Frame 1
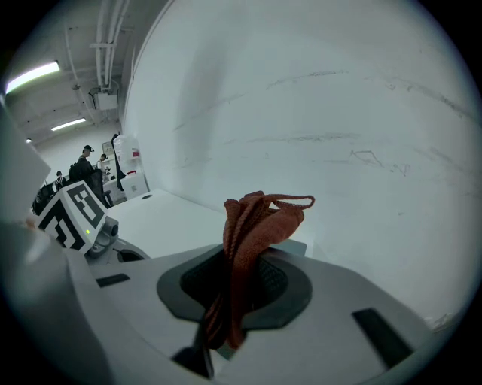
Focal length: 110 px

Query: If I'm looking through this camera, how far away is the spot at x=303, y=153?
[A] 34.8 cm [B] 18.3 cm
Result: B
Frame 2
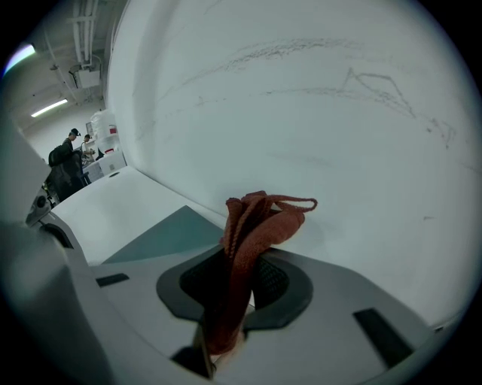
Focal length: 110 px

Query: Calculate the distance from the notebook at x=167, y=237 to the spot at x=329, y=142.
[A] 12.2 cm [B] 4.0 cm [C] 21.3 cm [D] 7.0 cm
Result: C
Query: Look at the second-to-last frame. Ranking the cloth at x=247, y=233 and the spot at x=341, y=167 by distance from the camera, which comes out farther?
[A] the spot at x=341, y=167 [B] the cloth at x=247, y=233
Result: A
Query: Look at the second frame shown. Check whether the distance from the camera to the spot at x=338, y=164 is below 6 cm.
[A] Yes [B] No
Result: B
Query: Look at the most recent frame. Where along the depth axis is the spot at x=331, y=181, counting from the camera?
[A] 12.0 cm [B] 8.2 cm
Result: B
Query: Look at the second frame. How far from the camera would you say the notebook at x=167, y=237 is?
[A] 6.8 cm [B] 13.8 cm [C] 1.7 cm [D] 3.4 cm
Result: B
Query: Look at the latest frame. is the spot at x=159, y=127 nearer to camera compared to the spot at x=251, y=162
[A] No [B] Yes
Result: A
